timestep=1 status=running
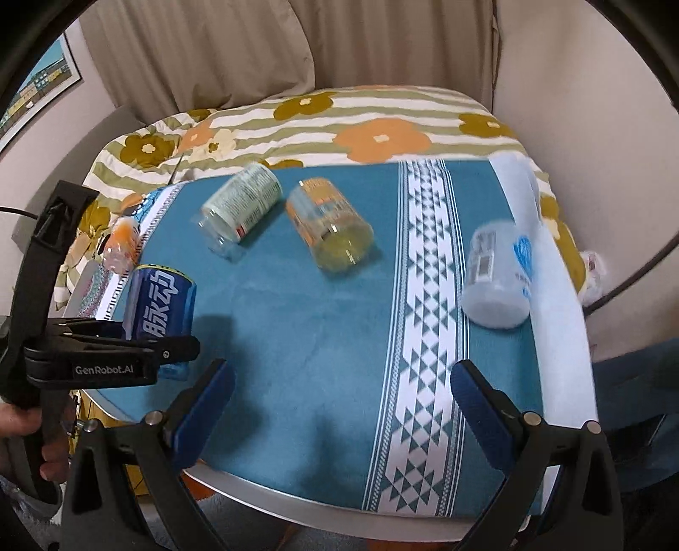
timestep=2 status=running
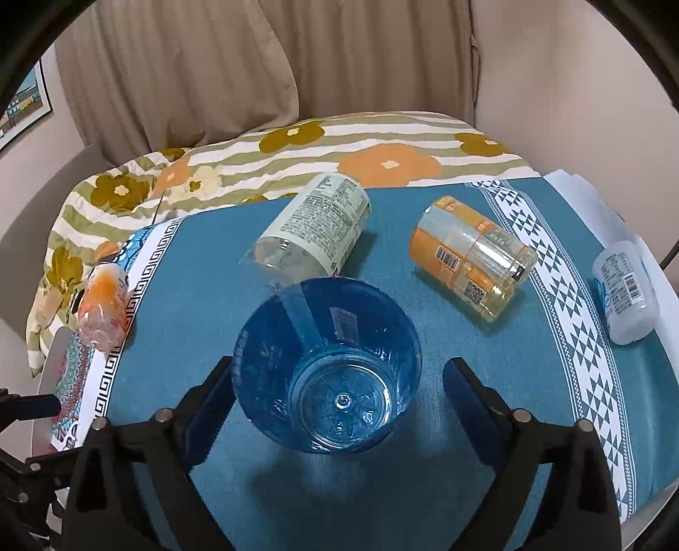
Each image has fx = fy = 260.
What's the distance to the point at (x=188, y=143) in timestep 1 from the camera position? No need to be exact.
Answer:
Close to 0.97 m.
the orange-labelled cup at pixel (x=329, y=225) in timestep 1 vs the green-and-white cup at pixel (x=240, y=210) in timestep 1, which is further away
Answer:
The green-and-white cup is more distant.
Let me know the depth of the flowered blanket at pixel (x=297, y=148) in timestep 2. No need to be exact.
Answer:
I'd say 0.80 m.
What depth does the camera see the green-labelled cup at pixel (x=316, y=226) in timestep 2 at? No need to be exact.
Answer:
0.16 m from the camera.
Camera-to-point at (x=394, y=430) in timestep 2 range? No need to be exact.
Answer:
Its depth is about 0.14 m.
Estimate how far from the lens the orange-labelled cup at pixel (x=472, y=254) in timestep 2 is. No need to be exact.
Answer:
Estimated at 0.14 m.
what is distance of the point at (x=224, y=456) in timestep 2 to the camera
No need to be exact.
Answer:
Looks like 0.13 m.
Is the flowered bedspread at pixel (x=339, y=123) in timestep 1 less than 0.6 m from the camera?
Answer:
no
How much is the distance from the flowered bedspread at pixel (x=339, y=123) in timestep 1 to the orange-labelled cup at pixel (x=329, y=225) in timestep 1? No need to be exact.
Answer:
It comes to 0.76 m.
